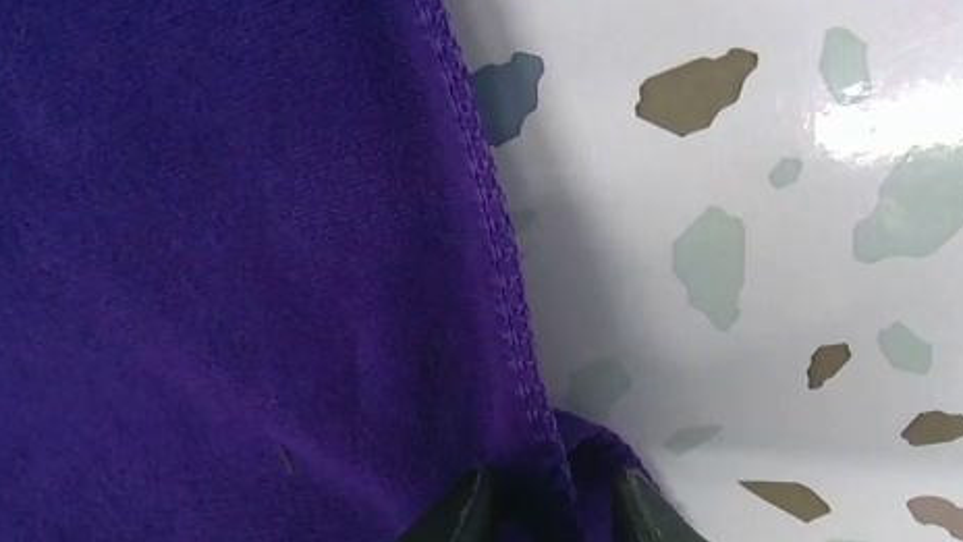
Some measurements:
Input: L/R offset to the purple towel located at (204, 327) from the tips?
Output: Left: 6.6 centimetres.
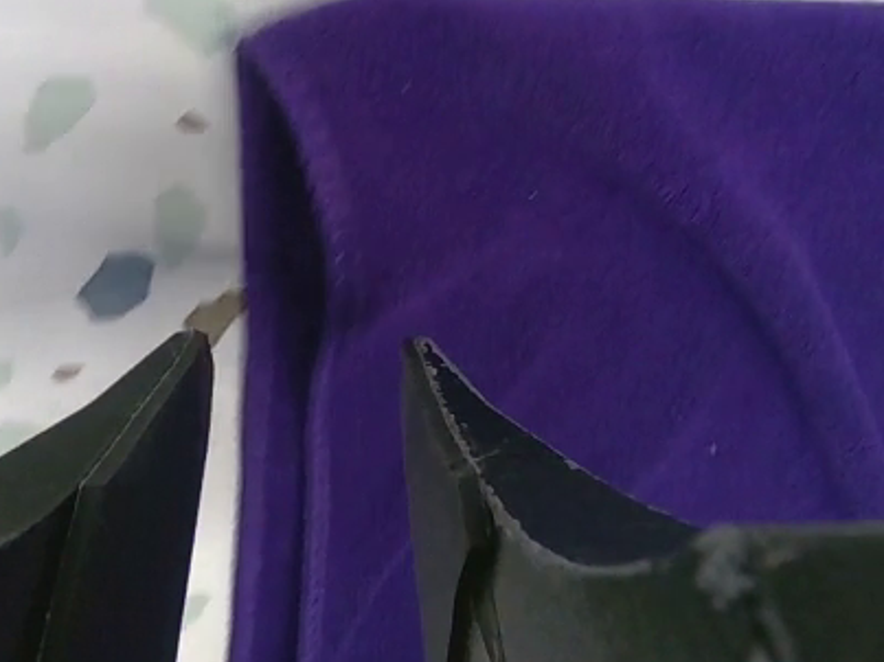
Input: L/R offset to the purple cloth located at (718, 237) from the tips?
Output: Right: 9.7 centimetres.
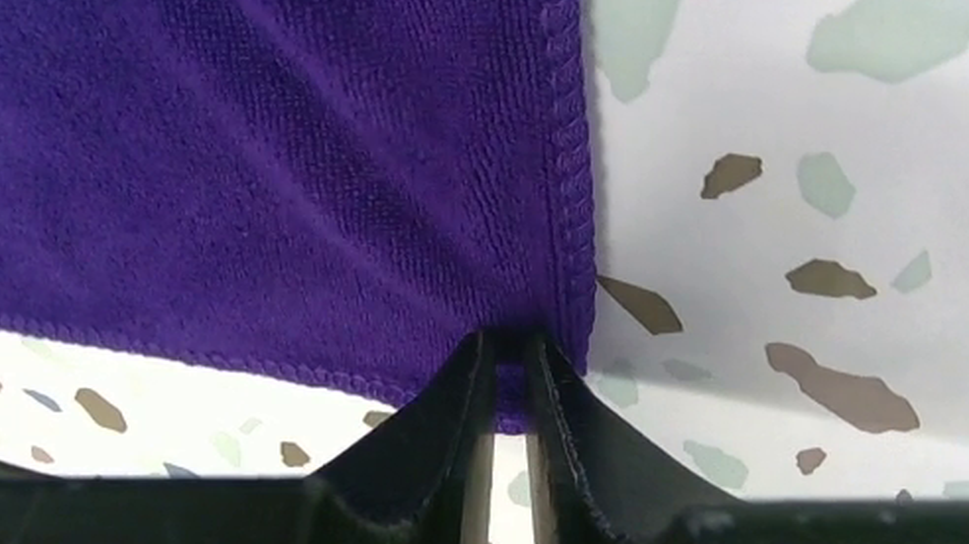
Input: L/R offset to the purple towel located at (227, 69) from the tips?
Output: Left: 4.7 centimetres.
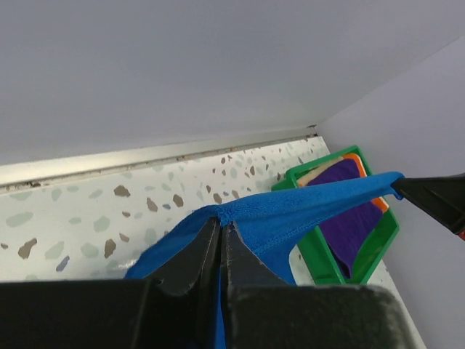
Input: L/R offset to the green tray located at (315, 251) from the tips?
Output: Right: 14.5 centimetres.
